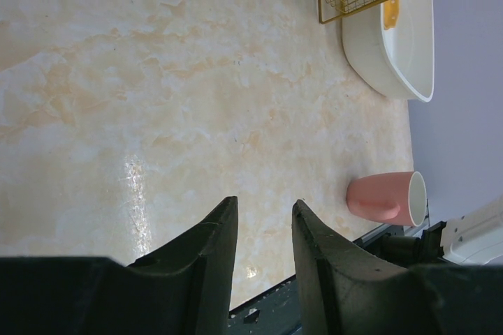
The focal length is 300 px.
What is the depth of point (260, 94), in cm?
36.3
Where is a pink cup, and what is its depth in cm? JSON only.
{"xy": [381, 197], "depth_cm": 44.1}
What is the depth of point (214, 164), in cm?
30.7
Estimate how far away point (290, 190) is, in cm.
39.3
